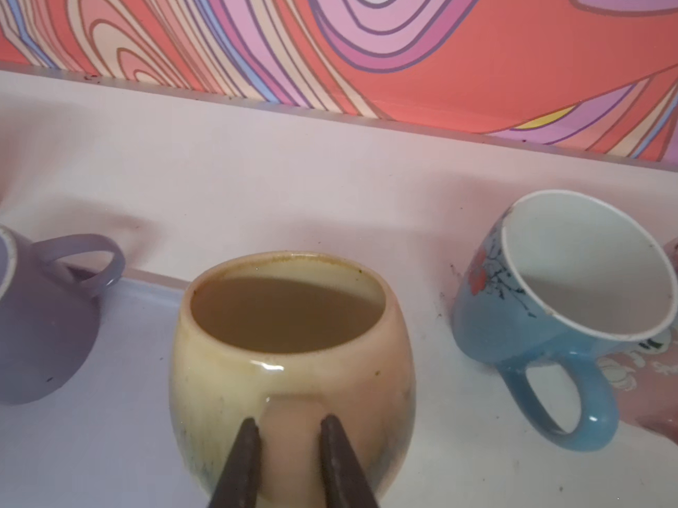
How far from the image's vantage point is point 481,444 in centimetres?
24.7

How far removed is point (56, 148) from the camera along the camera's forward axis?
1.026 feet

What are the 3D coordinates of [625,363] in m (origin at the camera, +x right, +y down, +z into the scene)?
(0.160, 0.058, 0.232)

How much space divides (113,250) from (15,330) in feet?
0.238

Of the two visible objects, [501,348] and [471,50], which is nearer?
[501,348]

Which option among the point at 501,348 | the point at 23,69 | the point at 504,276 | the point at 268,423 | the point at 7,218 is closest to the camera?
the point at 268,423

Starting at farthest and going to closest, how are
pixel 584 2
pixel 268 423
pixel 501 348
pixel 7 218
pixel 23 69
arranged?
pixel 23 69
pixel 584 2
pixel 7 218
pixel 501 348
pixel 268 423

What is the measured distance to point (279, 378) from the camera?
0.098 metres

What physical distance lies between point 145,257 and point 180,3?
0.254 meters

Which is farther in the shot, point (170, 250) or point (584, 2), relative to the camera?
point (584, 2)

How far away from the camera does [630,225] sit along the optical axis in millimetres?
212

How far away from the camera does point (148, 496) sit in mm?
198

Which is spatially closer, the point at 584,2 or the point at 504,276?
the point at 504,276

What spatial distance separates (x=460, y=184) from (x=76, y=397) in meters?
0.359

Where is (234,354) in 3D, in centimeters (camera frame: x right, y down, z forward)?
(-3.2, 2.8, 10.2)

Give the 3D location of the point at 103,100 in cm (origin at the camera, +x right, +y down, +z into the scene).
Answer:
(-26.9, -16.4, 35.4)

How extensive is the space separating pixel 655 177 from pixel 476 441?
326 millimetres

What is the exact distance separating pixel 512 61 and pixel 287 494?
40.5cm

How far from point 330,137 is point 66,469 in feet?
1.091

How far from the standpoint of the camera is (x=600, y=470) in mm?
252

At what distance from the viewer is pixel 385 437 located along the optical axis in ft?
0.374

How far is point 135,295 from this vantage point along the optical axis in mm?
252

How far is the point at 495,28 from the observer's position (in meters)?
0.339
